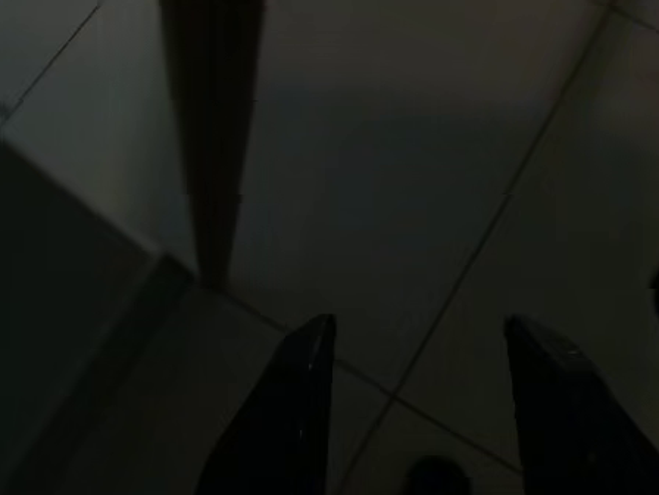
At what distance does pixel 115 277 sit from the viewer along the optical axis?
0.57 m

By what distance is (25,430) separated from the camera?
0.56 m

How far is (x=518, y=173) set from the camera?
2.294 feet

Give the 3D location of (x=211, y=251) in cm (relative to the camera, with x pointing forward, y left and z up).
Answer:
(56.3, 11.0, -0.4)

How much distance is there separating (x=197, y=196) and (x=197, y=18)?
185 mm

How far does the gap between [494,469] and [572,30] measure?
1.825 ft

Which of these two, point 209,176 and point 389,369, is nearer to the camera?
point 209,176

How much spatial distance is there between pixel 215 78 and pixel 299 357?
254 millimetres

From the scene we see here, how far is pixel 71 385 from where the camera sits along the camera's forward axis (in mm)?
588

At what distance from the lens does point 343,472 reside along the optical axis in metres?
0.62

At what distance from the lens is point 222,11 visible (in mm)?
269

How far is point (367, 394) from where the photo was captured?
641 mm

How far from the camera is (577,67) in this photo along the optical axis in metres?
0.73

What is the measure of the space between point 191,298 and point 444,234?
11.83 inches

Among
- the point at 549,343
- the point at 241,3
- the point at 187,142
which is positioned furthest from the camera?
the point at 187,142

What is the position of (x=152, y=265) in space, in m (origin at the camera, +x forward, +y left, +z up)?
(0.611, 0.178, -0.020)

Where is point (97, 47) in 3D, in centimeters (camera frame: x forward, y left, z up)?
(80.3, 30.2, 26.1)

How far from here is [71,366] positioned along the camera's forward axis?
57.4 cm

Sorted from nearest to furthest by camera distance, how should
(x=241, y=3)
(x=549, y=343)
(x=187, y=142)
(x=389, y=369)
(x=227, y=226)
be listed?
(x=549, y=343), (x=241, y=3), (x=187, y=142), (x=227, y=226), (x=389, y=369)

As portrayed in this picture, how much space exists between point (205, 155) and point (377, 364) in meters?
0.35

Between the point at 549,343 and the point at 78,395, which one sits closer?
the point at 549,343

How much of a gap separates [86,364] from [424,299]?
1.176 ft

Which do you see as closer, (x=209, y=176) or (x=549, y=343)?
(x=549, y=343)
